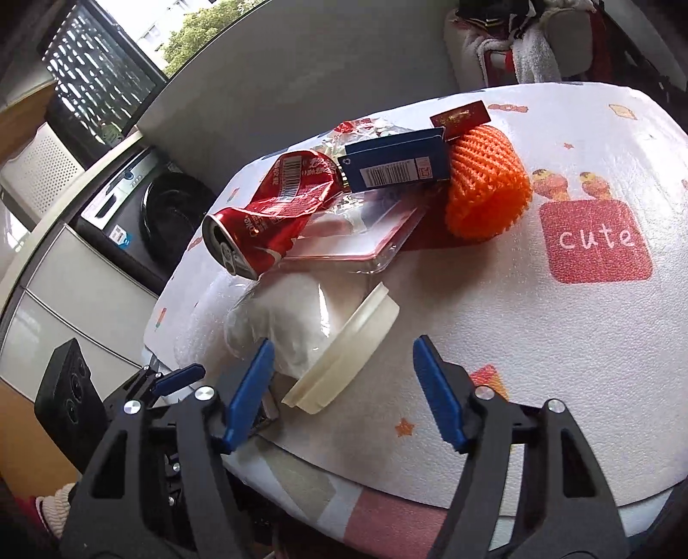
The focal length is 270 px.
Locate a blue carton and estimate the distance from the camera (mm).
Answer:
[396,164], 174 mm

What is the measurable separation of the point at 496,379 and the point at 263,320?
147 millimetres

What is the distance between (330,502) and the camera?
130 millimetres

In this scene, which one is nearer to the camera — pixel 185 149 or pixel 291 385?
pixel 291 385

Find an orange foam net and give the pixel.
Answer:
(486,185)

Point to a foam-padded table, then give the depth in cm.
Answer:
[559,344], 11.2 cm

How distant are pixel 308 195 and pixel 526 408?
0.543 feet

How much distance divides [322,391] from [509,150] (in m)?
0.194

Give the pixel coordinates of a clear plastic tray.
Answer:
[379,241]

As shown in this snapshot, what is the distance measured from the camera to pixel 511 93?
268 mm

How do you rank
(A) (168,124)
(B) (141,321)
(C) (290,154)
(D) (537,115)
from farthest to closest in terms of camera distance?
1. (A) (168,124)
2. (B) (141,321)
3. (D) (537,115)
4. (C) (290,154)

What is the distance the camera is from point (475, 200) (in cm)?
14.9

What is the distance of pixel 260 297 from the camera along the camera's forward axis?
0.170m

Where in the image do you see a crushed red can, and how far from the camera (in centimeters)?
(267, 228), 14.1 centimeters

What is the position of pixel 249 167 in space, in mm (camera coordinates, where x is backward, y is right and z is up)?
(-626, -250, 284)

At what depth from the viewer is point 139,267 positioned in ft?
2.253

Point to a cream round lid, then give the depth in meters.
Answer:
(344,357), 0.120 meters

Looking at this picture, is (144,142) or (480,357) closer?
(480,357)

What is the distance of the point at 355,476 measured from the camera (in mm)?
132

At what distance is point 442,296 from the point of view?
0.576ft

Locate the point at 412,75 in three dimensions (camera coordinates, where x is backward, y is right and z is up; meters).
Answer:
(-0.884, 0.296, 0.869)

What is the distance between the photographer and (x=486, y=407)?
6.4 centimetres

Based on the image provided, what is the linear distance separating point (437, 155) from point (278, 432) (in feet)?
0.779
